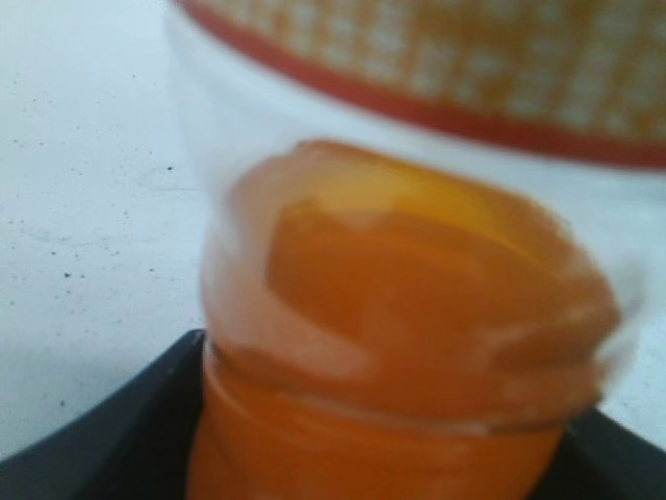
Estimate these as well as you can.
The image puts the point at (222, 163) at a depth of twenty-six centimetres.
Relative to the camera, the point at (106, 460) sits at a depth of seven centimetres.
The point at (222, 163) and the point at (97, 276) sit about nine centimetres from each other.
